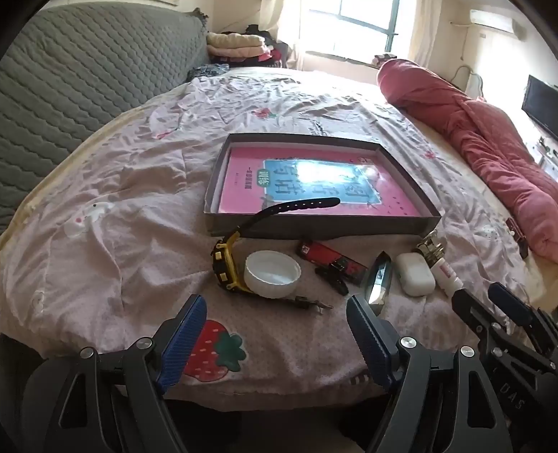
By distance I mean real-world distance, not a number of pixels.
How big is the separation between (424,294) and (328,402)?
6.08 inches

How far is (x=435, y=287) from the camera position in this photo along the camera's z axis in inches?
8.28

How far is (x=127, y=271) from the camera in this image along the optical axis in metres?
0.194

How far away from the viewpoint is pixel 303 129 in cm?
49.8

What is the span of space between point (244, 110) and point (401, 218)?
50.7 centimetres

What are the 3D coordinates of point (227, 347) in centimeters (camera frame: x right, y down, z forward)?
(-4.3, 9.9, 16.0)

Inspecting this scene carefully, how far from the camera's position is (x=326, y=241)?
247mm

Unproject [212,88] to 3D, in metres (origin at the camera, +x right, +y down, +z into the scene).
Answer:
(-0.256, -0.538, 0.711)

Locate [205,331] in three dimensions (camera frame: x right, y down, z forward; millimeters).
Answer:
(-63, 88, 166)

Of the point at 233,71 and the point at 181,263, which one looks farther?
the point at 233,71

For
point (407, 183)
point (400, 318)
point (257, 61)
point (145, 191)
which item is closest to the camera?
point (400, 318)

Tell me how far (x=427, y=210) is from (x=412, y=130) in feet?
1.808

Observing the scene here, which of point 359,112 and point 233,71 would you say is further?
point 233,71

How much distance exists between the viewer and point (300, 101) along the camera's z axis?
64.3cm

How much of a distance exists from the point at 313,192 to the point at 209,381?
25.6 centimetres

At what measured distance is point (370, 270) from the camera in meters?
0.226

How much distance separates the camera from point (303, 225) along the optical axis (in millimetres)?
231

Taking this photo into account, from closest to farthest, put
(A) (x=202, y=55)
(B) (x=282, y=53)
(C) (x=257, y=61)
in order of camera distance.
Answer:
(A) (x=202, y=55) → (C) (x=257, y=61) → (B) (x=282, y=53)

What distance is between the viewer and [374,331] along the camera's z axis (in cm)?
7.9

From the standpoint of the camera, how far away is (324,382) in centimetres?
15.0

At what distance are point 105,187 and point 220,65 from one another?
4.920ft

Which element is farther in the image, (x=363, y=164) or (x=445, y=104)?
(x=445, y=104)

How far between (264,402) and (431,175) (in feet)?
1.627
